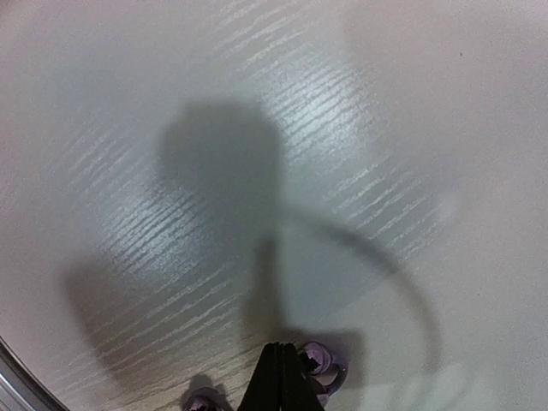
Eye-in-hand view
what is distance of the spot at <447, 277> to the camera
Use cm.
9.6 cm
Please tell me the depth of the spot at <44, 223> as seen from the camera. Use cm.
8.8 cm
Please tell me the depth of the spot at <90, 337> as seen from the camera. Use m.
0.098 m
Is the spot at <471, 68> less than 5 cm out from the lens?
no
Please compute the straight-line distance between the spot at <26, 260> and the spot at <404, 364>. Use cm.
16.7 cm
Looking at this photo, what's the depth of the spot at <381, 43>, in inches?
3.1 in
